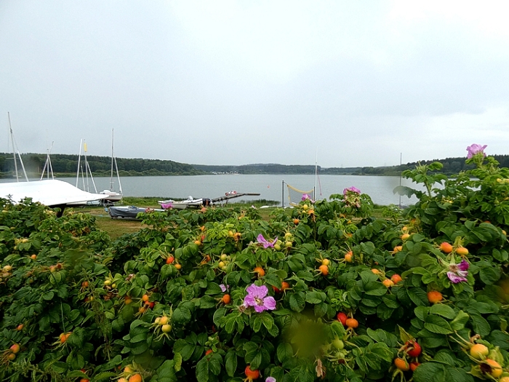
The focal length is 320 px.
From the lens, the pink flower located at [259, 299] is about 719 mm away.
The range from the camera to the spot at [168, 327] is 737 mm.
As the crow flies, the pink flower located at [259, 299] to the spot at [285, 324] is 81 mm.
From the lens, the spot at [145, 298] is about 793 mm away.
The spot at [491, 315] sits 719 mm from the camera.
From the viewpoint of this photo, the spot at [285, 324] is 723 mm away.
